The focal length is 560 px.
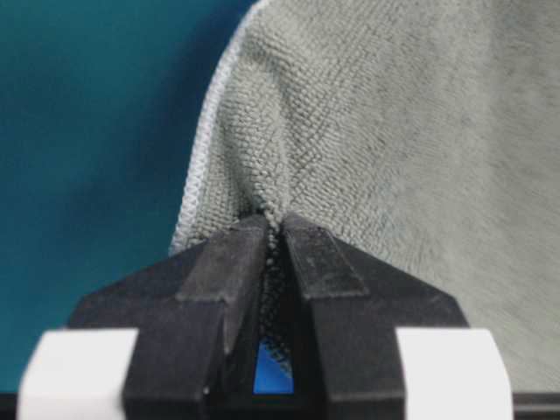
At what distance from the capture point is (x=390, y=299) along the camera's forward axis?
3.73 inches

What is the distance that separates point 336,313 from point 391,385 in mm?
20

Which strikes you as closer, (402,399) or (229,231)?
(402,399)

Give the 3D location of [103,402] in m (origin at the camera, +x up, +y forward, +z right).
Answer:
(-0.026, 0.074, -0.022)

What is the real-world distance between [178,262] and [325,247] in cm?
3.3

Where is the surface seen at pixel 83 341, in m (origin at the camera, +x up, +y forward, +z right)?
(-0.020, 0.084, -0.028)

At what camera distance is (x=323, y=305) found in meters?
0.10

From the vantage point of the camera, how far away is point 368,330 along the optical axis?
0.09 m

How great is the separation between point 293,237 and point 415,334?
0.06 meters

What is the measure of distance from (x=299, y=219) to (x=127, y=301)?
0.07m

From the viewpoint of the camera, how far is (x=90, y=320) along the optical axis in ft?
0.29

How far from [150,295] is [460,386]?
0.05 meters

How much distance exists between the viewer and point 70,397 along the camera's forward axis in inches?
2.93

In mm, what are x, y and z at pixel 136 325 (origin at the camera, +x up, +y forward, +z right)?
(-19, 89, -21)

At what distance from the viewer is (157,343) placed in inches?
3.35

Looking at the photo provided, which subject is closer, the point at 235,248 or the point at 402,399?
the point at 402,399

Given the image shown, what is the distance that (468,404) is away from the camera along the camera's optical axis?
0.07m

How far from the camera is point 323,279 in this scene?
0.10 m

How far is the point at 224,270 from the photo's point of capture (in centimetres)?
11.1
